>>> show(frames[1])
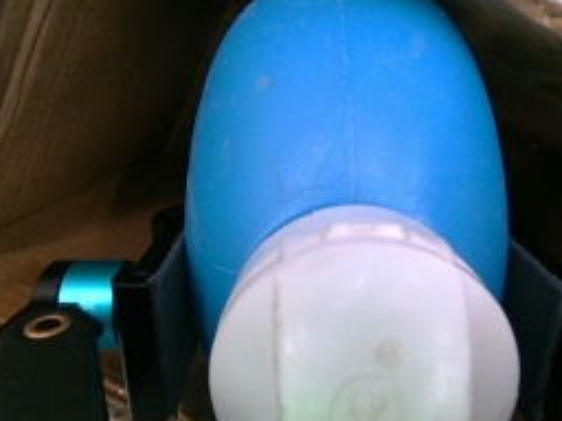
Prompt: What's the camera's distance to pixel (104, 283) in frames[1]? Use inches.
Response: Around 3.1 inches.

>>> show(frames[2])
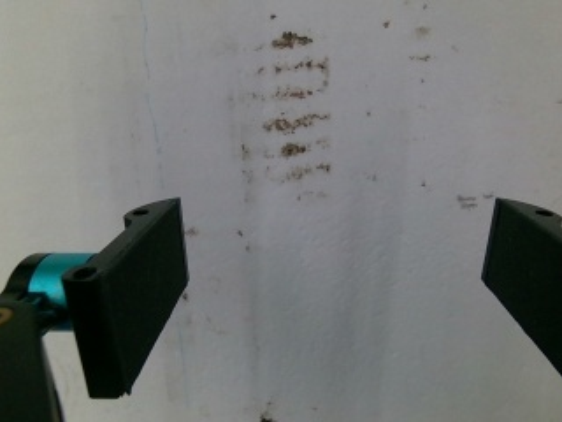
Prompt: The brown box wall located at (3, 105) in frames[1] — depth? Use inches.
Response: 3.7 inches from the camera.

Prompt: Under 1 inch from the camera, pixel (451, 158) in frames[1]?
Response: no

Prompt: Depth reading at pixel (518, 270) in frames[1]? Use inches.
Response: I'd estimate 3.3 inches.

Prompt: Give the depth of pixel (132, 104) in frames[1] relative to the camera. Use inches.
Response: 6.4 inches.

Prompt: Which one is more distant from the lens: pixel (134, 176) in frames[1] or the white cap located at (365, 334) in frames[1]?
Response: Pixel (134, 176) in frames[1] is farther.

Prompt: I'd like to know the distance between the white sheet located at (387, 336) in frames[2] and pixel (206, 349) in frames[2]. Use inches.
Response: roughly 3.5 inches

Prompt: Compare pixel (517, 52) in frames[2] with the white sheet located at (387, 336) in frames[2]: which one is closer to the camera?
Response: I'd say pixel (517, 52) in frames[2].

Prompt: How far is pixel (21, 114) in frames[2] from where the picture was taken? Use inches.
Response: Close to 6.9 inches.

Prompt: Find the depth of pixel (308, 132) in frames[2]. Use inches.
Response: Roughly 6.5 inches.

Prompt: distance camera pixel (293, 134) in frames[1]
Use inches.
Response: The depth is 2.9 inches.

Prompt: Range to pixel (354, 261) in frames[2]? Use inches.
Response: 6.8 inches.

